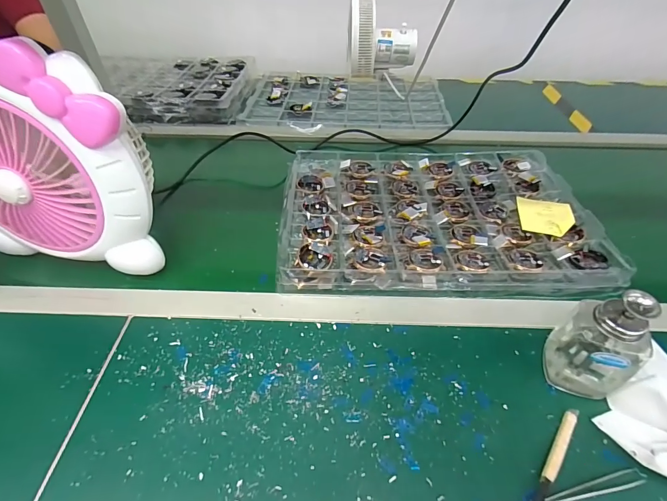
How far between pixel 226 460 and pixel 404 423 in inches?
6.49

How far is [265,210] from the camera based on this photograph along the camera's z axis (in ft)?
2.237

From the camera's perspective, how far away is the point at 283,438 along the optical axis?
33.2 centimetres

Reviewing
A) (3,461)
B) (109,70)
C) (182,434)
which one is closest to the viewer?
(182,434)

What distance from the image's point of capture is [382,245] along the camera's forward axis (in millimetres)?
493

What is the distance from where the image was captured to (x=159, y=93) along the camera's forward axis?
77.6cm

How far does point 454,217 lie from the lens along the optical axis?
0.551 meters

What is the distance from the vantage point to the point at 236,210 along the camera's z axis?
667mm

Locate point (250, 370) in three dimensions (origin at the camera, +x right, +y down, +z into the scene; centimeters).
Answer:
(-8.7, 12.6, 38.0)

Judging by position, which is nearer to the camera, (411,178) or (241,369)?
(241,369)

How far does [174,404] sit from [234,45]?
1.607 metres

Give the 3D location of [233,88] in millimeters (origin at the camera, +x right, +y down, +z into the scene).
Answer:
(-215, -345, 788)

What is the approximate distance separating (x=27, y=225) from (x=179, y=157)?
0.398 meters

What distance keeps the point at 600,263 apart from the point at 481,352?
201 mm

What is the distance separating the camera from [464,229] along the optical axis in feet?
1.720

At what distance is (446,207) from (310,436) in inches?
15.23

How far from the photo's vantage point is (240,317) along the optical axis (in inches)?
16.81

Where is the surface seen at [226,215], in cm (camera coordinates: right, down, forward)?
(-19.3, -6.2, 66.1)

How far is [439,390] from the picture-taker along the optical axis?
36.5 cm

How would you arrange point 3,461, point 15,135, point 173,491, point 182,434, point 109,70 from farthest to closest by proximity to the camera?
point 109,70 → point 3,461 → point 15,135 → point 182,434 → point 173,491

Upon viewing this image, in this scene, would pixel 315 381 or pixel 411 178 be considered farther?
pixel 411 178

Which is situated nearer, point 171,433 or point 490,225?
point 171,433

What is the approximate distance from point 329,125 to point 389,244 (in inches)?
14.35
